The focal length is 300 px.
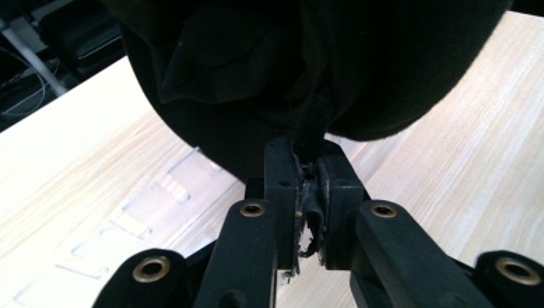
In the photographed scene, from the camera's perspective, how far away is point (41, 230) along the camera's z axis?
0.302 metres

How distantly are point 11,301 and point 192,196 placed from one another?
0.558ft

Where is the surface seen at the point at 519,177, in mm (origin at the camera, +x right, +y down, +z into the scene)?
(210, 20, 253)

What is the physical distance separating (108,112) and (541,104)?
49.4cm

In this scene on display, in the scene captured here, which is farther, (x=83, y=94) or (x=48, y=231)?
(x=83, y=94)

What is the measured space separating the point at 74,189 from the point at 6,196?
3.28 inches

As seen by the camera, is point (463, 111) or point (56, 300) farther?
point (463, 111)

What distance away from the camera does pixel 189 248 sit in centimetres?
26.3

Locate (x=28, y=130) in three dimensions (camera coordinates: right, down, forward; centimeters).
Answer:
(-32.4, -3.1, 40.5)

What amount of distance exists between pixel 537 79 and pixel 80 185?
502 mm

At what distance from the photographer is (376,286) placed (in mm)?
75

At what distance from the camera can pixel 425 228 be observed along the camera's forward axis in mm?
241

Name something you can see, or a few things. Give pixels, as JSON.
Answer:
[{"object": "black cloth", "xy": [308, 58]}]

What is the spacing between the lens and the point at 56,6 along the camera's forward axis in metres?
0.895

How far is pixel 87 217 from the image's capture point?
0.990 feet

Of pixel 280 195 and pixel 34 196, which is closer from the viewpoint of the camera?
pixel 280 195

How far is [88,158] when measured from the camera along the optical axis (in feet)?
1.158

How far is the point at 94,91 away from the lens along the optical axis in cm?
43.5
